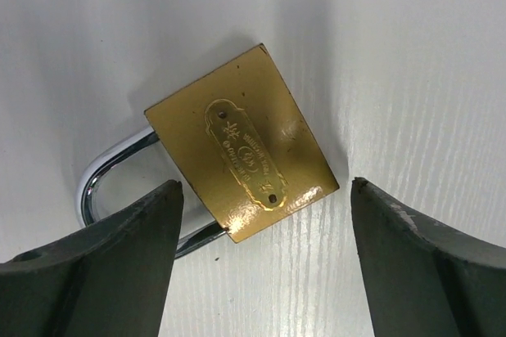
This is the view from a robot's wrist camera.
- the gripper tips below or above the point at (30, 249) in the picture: above
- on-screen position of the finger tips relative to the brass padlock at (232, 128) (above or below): below
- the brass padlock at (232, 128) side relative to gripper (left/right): left
